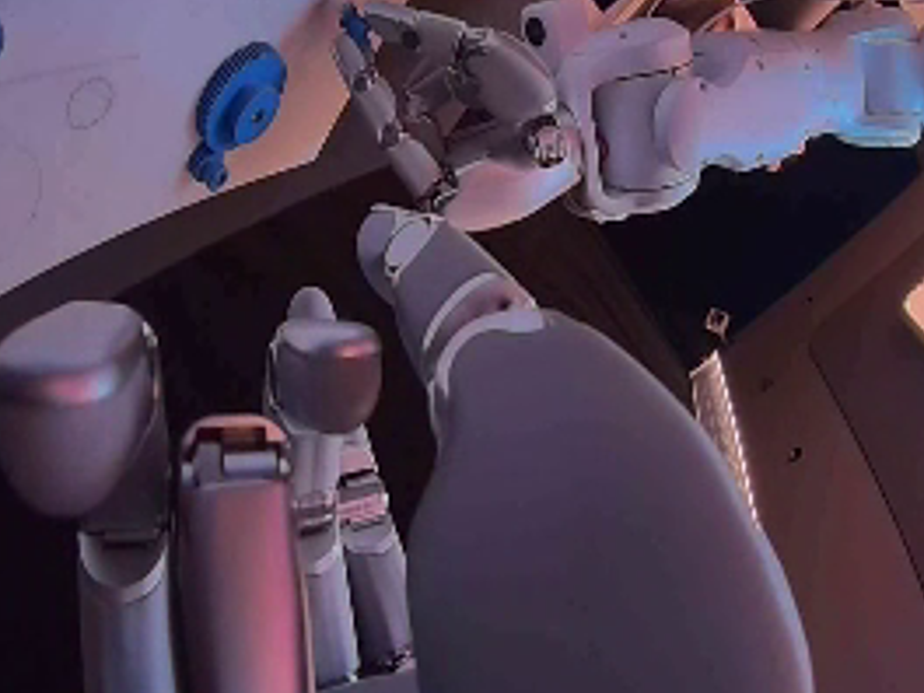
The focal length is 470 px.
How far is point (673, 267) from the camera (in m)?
2.758
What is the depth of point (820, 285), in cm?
230.2
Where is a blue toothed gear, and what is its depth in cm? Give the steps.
Position in the image: (239, 99)
Endpoints: (189, 164), (277, 54)
Size in the image = √((277 - 189)² + (164 - 54)²) = 141 px
Physical size ≈ 7.7 cm
Depth = focal length × physical size / size in the image = 470 × 7.7 / 141 = 25.7 cm
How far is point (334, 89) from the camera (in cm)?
35.7
